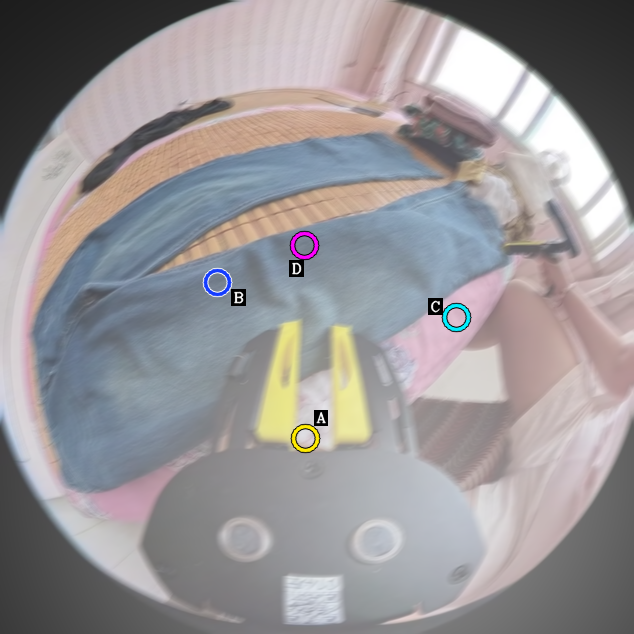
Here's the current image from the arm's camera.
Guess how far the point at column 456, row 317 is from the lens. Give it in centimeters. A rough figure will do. The distance from the camera to the point at column 456, row 317 is 20 cm.
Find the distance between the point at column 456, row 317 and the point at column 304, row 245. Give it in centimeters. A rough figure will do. Measured point to point, the point at column 456, row 317 and the point at column 304, row 245 are 21 cm apart.
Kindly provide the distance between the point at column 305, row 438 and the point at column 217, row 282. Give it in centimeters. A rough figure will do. The distance separating the point at column 305, row 438 and the point at column 217, row 282 is roughly 16 cm.
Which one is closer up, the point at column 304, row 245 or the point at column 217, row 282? For the point at column 304, row 245 versus the point at column 217, row 282, closer to the camera is the point at column 217, row 282.
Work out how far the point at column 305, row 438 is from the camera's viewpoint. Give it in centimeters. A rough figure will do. The point at column 305, row 438 appears at a camera distance of 14 cm.
